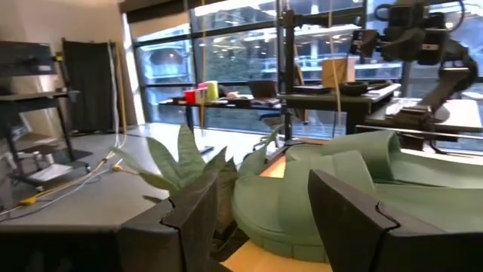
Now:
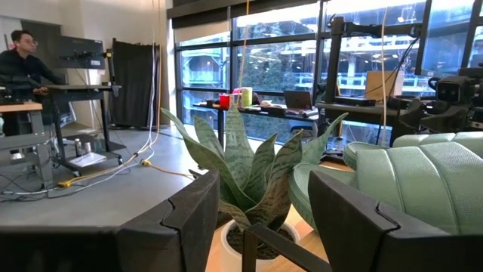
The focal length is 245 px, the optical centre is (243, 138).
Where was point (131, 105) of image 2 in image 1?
[93, 108]
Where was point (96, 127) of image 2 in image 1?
[56, 135]
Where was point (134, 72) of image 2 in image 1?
[91, 74]
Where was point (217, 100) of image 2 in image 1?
[183, 97]
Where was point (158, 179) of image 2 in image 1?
[132, 184]
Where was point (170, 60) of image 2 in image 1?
[130, 58]
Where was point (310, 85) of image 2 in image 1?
[276, 70]
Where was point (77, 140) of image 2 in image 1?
[36, 153]
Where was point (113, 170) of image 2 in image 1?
[81, 179]
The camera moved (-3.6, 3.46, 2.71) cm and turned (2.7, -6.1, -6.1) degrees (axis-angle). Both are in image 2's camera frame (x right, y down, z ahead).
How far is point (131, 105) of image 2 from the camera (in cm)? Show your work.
In image 1: (93, 108)
Lens distortion: small
Without the rotation = (93, 108) rotated by (-2.7, 6.1, 6.1) degrees = (131, 108)
Shift in y = 108 - 105 = 3 px, too small to triangulate
Estimated depth ≈ 391.1 cm
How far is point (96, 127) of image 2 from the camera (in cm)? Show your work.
In image 1: (56, 135)
Lens distortion: small
Without the rotation = (56, 135) rotated by (-2.7, 6.1, 6.1) degrees = (95, 129)
Shift in y = 129 - 127 = 2 px, too small to triangulate
Estimated depth ≈ 346.0 cm
